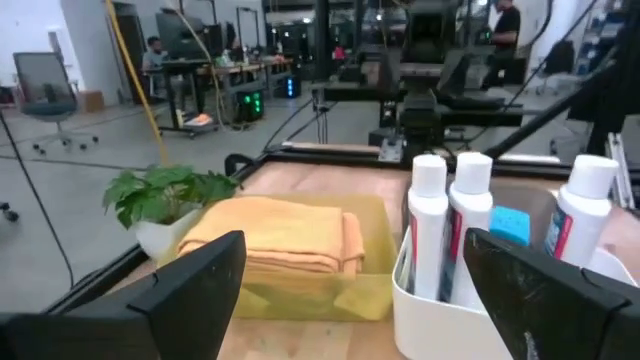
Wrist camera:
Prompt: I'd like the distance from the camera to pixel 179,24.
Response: 396.1 cm

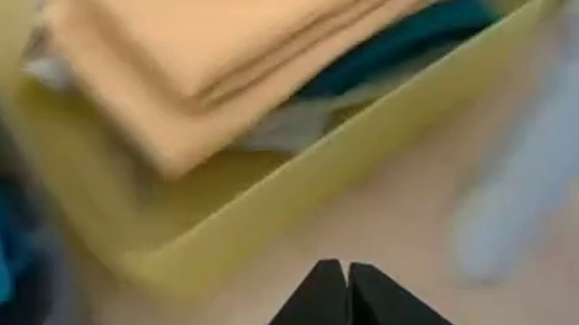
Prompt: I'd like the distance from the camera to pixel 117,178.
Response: 27.4 cm

